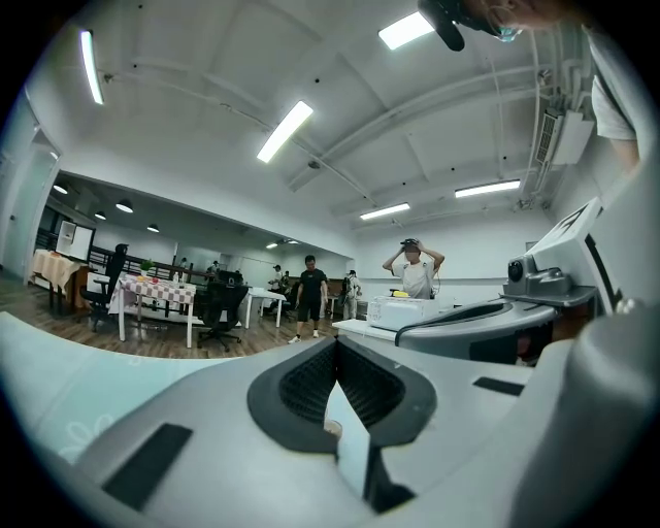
Prompt: am i right that the surface at (304, 133) is further from camera than the surface at (243, 352)
Answer yes or no.
Response: yes

Prompt: Between the surface at (453, 273) and the surface at (220, 227), how much farther out is the latter in cm?
Response: 106

Prompt: does the surface at (428, 137) sit closer to the lens than the surface at (440, 192) does
Answer yes or no.
Response: yes

Prompt: how far away is the surface at (304, 133) from the surface at (402, 226)
I need it in cm.
Response: 331

Prompt: What distance separates the surface at (402, 226) from the camera in cm?
Response: 408

Prompt: Give me the direct distance from the surface at (440, 192) to the surface at (453, 273). I need it in cm.
Response: 188

